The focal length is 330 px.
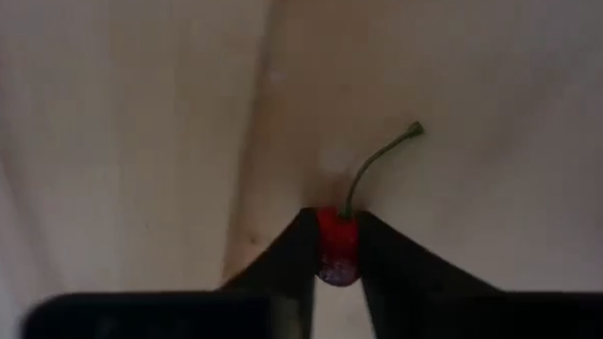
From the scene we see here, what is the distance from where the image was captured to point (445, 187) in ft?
0.33

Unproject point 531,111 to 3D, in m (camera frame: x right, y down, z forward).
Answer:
(0.061, -0.015, 0.086)

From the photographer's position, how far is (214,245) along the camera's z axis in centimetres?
12.0

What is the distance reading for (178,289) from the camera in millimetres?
138

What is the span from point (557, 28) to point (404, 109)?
1.51 inches

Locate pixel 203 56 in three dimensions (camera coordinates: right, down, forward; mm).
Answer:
(-26, -30, 87)

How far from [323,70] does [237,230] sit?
63 mm

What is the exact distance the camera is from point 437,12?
0.08 m

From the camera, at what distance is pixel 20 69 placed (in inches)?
3.67

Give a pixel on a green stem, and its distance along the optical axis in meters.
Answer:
(378, 154), 0.096 meters

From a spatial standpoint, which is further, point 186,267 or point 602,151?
point 186,267

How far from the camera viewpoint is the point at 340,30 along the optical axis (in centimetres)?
8.0

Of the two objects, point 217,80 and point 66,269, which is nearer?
point 217,80

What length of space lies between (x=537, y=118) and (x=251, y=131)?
78 mm

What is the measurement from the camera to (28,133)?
0.10 meters

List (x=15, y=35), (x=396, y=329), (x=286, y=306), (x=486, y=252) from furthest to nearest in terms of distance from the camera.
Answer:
(x=486, y=252)
(x=15, y=35)
(x=396, y=329)
(x=286, y=306)

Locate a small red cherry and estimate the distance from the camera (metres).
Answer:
(335, 243), 0.093 metres

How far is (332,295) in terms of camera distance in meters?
0.13

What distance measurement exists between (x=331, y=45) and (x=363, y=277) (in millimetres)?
64
